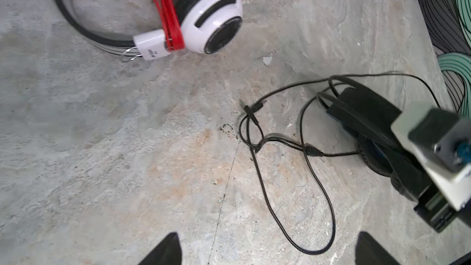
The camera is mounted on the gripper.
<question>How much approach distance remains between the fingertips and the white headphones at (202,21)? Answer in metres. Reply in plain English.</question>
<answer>Counting only the direction the gripper points, the white headphones at (202,21) is ahead of the jaw tips by 0.224 metres.</answer>
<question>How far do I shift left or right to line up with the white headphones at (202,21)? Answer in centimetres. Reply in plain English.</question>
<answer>Taken left-right from the claw, the white headphones at (202,21) is located 7.4 centimetres left.</answer>
